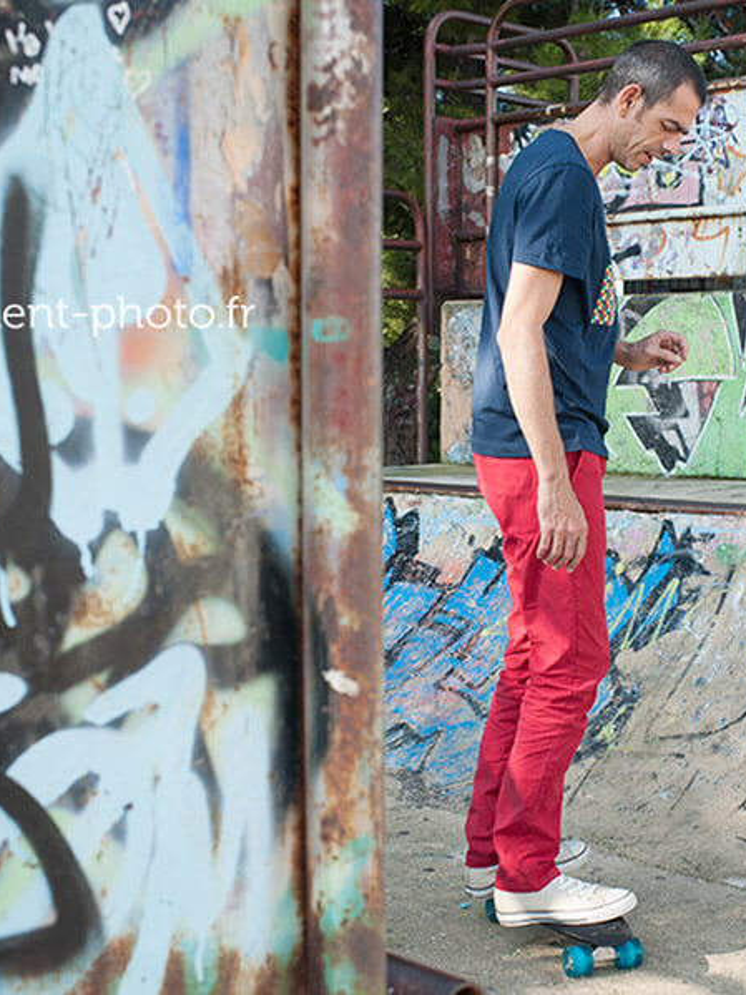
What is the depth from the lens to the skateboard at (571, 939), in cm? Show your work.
Edge pixels: (488, 920), (641, 942)
Actual size across the view ≈ 38.0 cm
Size in pixels = √((641 − 488)² + (942 − 920)²) = 155 px
Focal length ≈ 1310 px
Depth = focal length × actual size ÷ size in pixels = 1310 × 38.0 ÷ 155 = 321.2 cm
